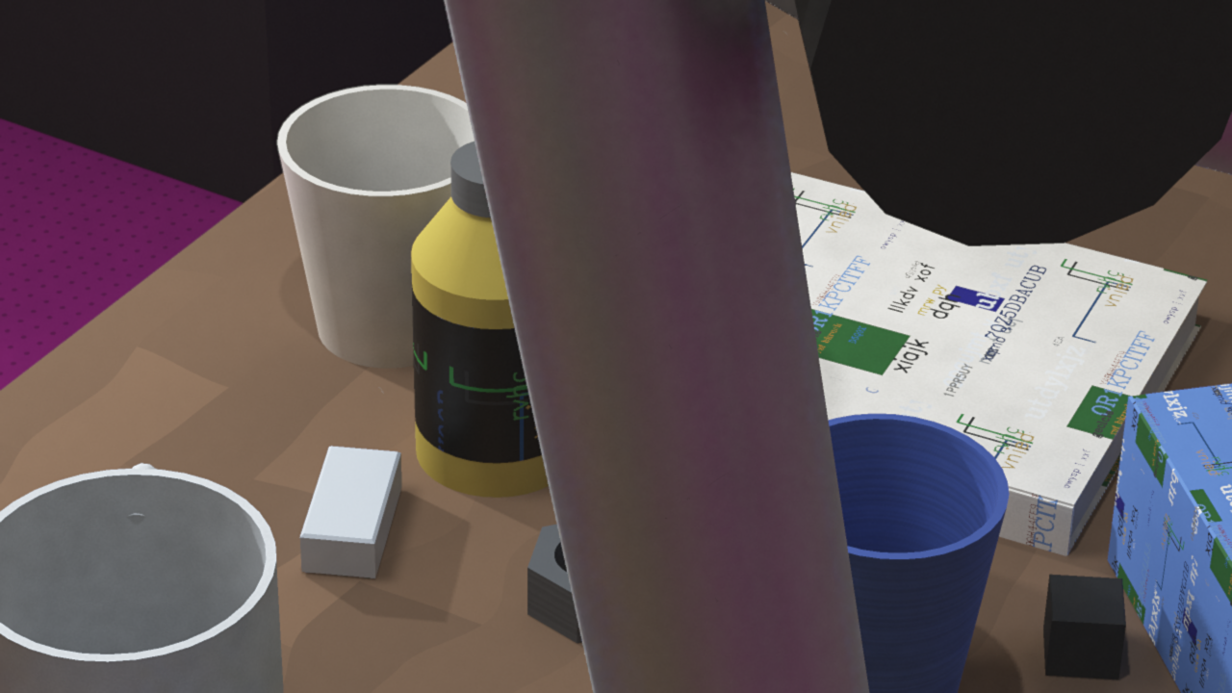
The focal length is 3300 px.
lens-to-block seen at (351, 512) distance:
44.0 in
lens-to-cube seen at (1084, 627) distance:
42.0 in
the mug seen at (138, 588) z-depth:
40.3 in
